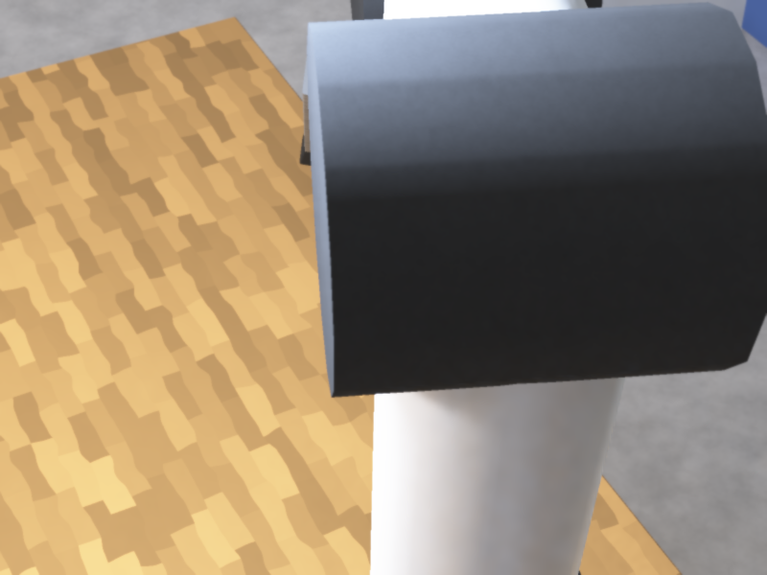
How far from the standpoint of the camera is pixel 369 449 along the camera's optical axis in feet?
3.312

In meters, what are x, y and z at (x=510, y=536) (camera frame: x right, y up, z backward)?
(0.041, -0.081, -0.510)

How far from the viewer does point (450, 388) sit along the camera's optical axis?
439 mm

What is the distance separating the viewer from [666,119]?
39.4 cm

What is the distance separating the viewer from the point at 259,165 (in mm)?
1231

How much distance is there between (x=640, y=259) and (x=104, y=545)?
24.64 inches

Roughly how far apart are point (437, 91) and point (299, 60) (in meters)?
2.504

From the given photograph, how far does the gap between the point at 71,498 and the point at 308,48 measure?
597mm

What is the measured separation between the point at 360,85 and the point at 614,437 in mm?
1833

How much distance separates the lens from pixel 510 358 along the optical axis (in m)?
0.412

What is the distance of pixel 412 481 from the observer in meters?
0.503

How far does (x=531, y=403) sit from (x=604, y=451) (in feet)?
0.245

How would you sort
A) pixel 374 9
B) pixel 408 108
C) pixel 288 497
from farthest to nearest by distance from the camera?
pixel 288 497
pixel 374 9
pixel 408 108

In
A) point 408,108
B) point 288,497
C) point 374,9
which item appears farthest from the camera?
point 288,497

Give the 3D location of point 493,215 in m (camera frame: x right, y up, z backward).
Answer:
(0.027, 0.018, -0.388)

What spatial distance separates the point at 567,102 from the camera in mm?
394

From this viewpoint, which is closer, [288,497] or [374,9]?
[374,9]

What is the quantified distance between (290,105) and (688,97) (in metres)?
0.913

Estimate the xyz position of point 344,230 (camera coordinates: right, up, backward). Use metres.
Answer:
(-0.010, 0.014, -0.386)

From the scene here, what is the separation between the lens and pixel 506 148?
0.389 metres

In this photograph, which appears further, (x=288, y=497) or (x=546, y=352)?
(x=288, y=497)

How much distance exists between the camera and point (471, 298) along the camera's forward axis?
395 millimetres
